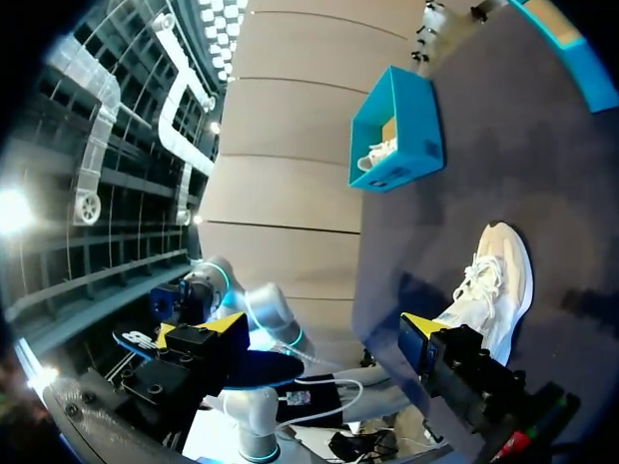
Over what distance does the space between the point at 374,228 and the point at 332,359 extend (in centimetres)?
179.9

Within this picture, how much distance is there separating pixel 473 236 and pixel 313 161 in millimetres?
1807

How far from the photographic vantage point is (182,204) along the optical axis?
6383 millimetres

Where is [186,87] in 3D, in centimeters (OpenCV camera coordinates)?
(-379.7, -437.1, 439.4)

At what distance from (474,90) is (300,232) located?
155.0 cm

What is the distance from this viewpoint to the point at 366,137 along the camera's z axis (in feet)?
2.56

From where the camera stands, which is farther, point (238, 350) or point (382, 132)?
point (382, 132)

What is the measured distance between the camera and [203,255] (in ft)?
5.73

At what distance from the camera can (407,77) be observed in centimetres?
41.9

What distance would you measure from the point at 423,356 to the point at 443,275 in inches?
16.71

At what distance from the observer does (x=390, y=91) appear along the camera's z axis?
526mm

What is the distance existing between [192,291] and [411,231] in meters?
0.57

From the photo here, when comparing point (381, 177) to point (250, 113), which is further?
point (250, 113)

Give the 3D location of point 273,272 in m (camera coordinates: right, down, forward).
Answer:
(-0.336, 0.372, 1.880)

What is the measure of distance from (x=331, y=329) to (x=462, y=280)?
75.74 inches

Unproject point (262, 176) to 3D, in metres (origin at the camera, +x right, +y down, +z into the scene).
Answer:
(-0.432, -0.505, 1.824)

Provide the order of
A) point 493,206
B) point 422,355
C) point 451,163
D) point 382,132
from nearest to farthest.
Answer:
1. point 422,355
2. point 493,206
3. point 451,163
4. point 382,132

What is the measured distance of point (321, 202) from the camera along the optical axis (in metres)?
1.81

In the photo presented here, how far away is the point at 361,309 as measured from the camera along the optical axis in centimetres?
88.9

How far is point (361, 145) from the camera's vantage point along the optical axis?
2.554 feet

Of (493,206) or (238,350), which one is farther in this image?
(493,206)

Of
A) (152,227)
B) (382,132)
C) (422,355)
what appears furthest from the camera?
(152,227)

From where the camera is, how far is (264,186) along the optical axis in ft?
5.88
